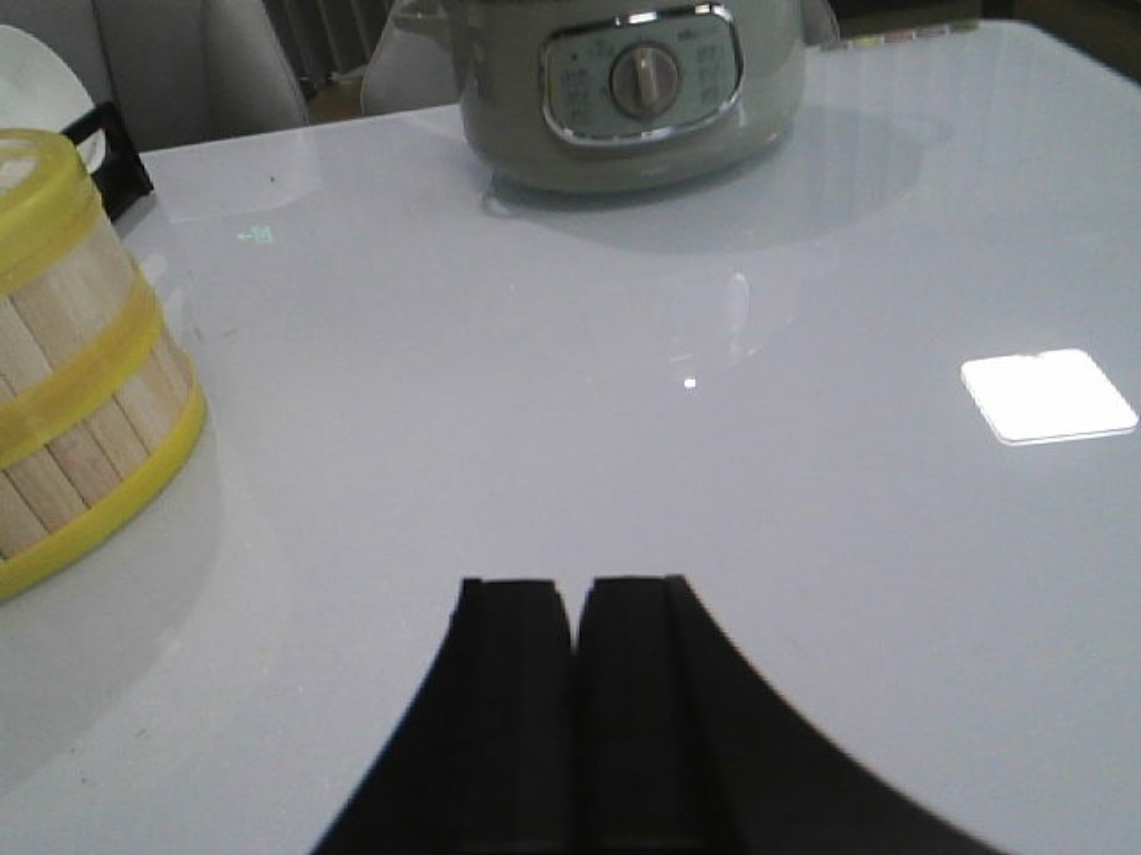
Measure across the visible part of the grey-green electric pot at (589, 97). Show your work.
Real size ≈ 22.9 cm
Edges: (460, 96), (801, 96)
Size in pixels = 801 − 460 = 341 px
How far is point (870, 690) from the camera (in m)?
0.268
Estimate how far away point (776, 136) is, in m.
0.648
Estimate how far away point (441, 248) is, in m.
0.583
